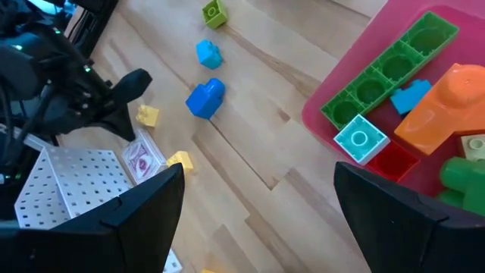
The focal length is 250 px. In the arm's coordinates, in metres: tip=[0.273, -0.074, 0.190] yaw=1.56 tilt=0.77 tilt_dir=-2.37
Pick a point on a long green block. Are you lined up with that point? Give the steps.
Long green block: at (432, 33)
Going straight down, the gripper lands at: (352, 176)
Gap right in the image ≈ 0.082 m
Gap up in the image ≈ 0.127 m
Image right, in the arm's axes = (cos(yaw), sin(yaw)) = (cos(1.56), sin(1.56)) = (0.011, 1.000)
Image up, in the arm's axes = (-sin(yaw), cos(yaw)) = (-1.000, 0.011)
Move = gap right * image right + gap up * image up = 0.082 * (0.011, 1.000) + 0.127 * (-1.000, 0.011) = (-0.126, 0.083) m
New position = tip + move = (0.273, -0.074) + (-0.126, 0.083) = (0.147, 0.009) m
Length of the move = sqrt((-0.126)^2 + 0.083^2) = 0.151 m
Lined up (within 0.02 m)? 0.151 >= 0.02, so no
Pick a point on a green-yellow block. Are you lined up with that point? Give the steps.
Green-yellow block: at (214, 12)
Going straight down, the gripper lands at: (352, 176)
Gap right in the image ≈ -0.176 m
Gap up in the image ≈ 0.248 m
Image right, in the arm's axes = (cos(yaw), sin(yaw)) = (cos(1.56), sin(1.56)) = (0.011, 1.000)
Image up, in the arm's axes = (-sin(yaw), cos(yaw)) = (-1.000, 0.011)
Move = gap right * image right + gap up * image up = -0.176 * (0.011, 1.000) + 0.248 * (-1.000, 0.011) = (-0.250, -0.173) m
New position = tip + move = (0.273, -0.074) + (-0.250, -0.173) = (0.023, -0.247) m
Length of the move = sqrt((-0.250)^2 + (-0.173)^2) = 0.304 m
Lined up (within 0.02 m)? 0.304 >= 0.02, so no
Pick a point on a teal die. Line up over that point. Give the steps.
Teal die: at (361, 139)
Going straight down, the gripper lands at: (352, 176)
Gap right in the image ≈ 0.020 m
Gap up in the image ≈ 0.031 m
Image right, in the arm's axes = (cos(yaw), sin(yaw)) = (cos(1.56), sin(1.56)) = (0.011, 1.000)
Image up, in the arm's axes = (-sin(yaw), cos(yaw)) = (-1.000, 0.011)
Move = gap right * image right + gap up * image up = 0.020 * (0.011, 1.000) + 0.031 * (-1.000, 0.011) = (-0.031, 0.020) m
New position = tip + move = (0.273, -0.074) + (-0.031, 0.020) = (0.242, -0.054) m
Length of the move = sqrt((-0.031)^2 + 0.020^2) = 0.037 m
Lined up already (within 0.02 m)? 0.037 >= 0.02, so no
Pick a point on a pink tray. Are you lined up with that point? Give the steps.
Pink tray: at (464, 11)
Going straight down, the gripper lands at: (352, 176)
Gap right in the image ≈ 0.109 m
Gap up in the image ≈ 0.155 m
Image right, in the arm's axes = (cos(yaw), sin(yaw)) = (cos(1.56), sin(1.56)) = (0.011, 1.000)
Image up, in the arm's axes = (-sin(yaw), cos(yaw)) = (-1.000, 0.011)
Move = gap right * image right + gap up * image up = 0.109 * (0.011, 1.000) + 0.155 * (-1.000, 0.011) = (-0.154, 0.111) m
New position = tip + move = (0.273, -0.074) + (-0.154, 0.111) = (0.119, 0.037) m
Length of the move = sqrt((-0.154)^2 + 0.111^2) = 0.190 m
Lined up (within 0.02 m)? 0.190 >= 0.02, so no
